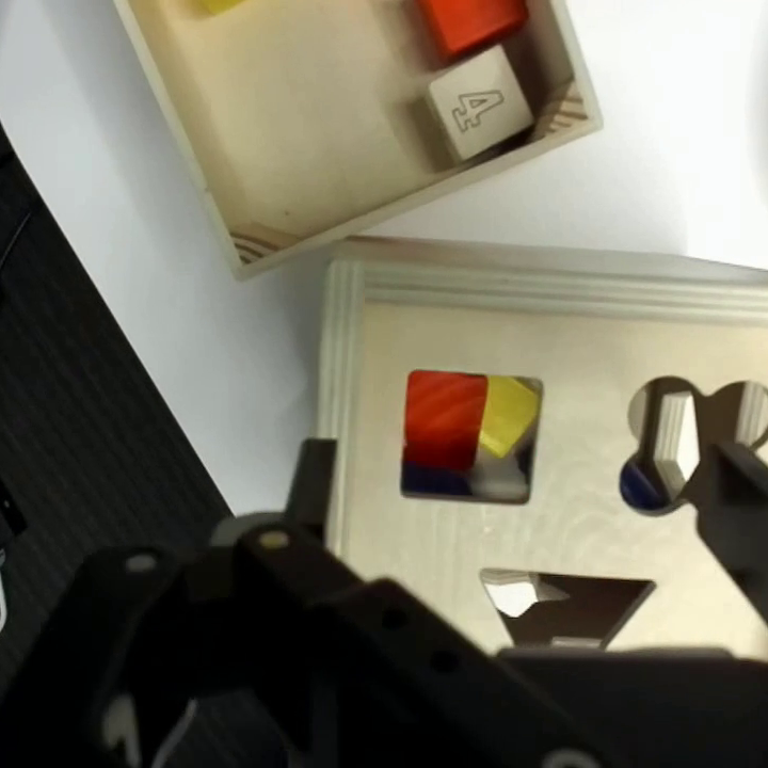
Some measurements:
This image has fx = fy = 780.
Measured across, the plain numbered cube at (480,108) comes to 3.0 cm.
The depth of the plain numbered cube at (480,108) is 28.0 cm.
